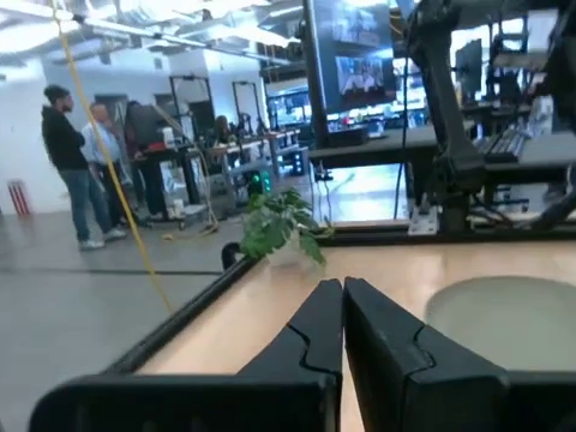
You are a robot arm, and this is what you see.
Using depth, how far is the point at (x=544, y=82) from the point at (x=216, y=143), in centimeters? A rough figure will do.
411
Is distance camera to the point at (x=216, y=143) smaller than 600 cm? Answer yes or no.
Yes
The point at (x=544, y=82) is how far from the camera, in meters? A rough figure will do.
0.38
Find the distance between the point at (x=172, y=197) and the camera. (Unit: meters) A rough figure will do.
4.07
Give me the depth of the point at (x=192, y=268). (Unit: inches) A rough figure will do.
114
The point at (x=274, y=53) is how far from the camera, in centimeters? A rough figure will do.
455
